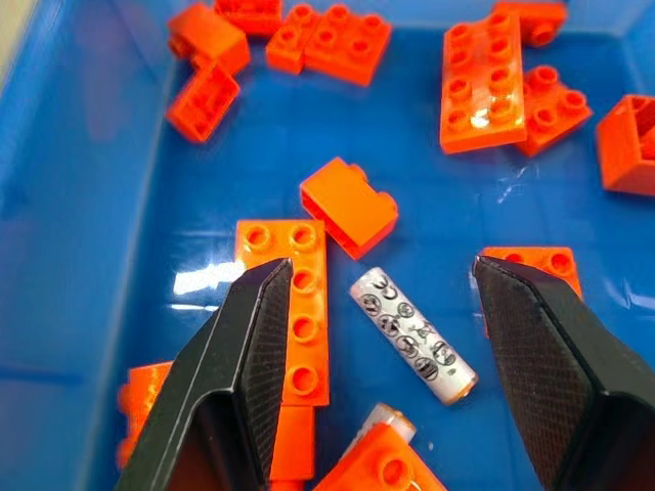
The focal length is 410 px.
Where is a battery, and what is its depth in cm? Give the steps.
Location: (412, 335)
Opposite edges: (362, 275), (465, 396)
Size in the image = sqrt((465 - 362)^2 + (396 - 275)^2) = 159 px
Real size ≈ 4.9 cm
Depth = focal length * real size / size in the image = 410 * 4.9 / 159 = 12.6 cm
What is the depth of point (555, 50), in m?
0.193
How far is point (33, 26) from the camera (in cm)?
11.5
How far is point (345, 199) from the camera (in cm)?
14.2
